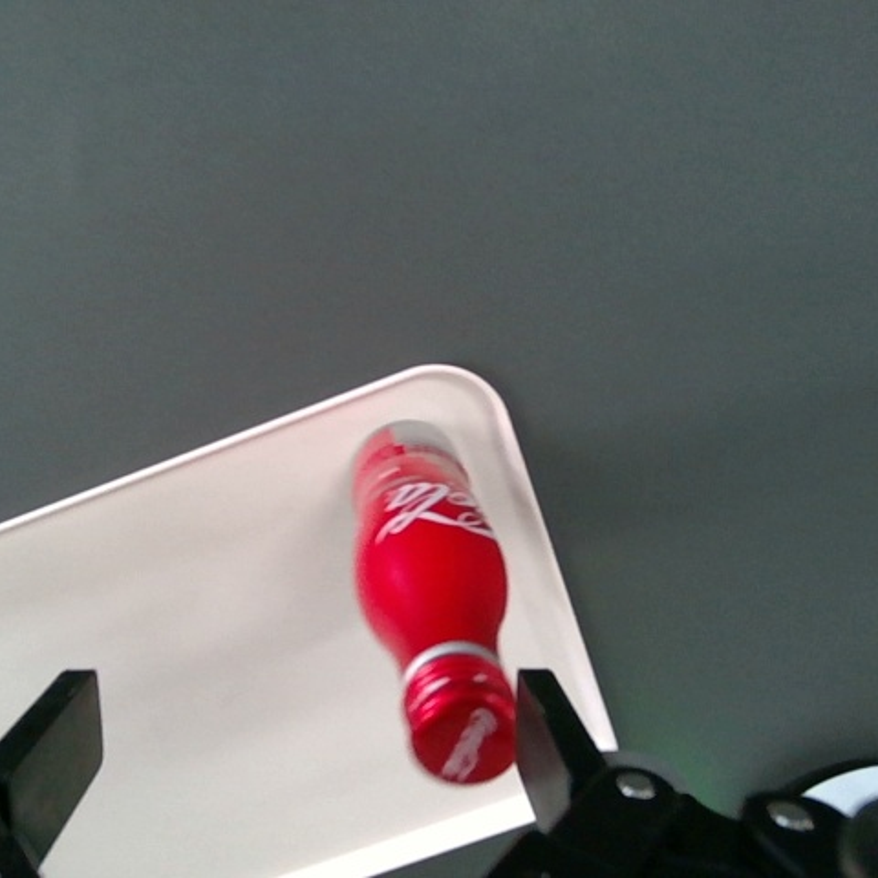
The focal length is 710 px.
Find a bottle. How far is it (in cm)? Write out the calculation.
Location: (432, 575)
Endpoints: (362, 607), (506, 597)
Size in pixels = √((506 − 362)² + (607 − 597)²) = 144 px
True size ≈ 4.7 cm
Distance = focal length × true size ÷ size in pixels = 710 × 4.7 ÷ 144 = 23.2 cm
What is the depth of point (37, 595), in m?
0.357
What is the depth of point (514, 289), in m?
0.318
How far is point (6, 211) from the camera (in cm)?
30.4
